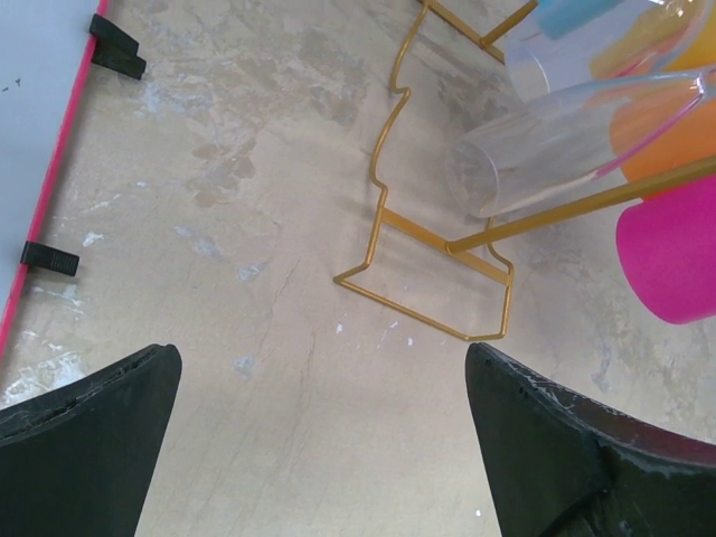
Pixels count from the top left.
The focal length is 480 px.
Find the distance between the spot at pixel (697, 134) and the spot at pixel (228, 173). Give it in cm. Estimated: 31.2 centimetres.
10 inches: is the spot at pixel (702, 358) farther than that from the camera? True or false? true
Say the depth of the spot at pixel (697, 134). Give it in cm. It's roughly 29.1 centimetres from the lens.
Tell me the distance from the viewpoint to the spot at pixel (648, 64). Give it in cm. The camera is 24.4 centimetres from the spot at pixel (648, 64).
